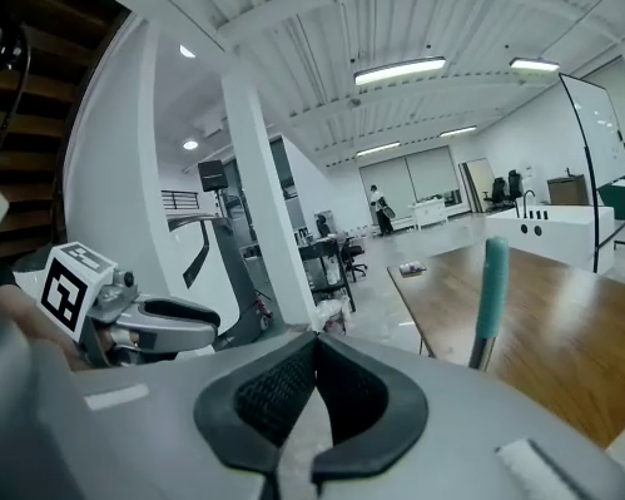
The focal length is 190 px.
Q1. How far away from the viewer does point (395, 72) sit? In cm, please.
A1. 152.4 cm.

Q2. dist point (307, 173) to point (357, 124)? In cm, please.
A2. 222.7 cm.

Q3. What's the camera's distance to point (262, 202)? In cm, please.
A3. 141.7 cm.

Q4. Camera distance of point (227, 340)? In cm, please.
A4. 114.5 cm.

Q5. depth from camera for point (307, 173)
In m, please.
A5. 5.343 m.

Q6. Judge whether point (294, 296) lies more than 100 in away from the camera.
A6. No.

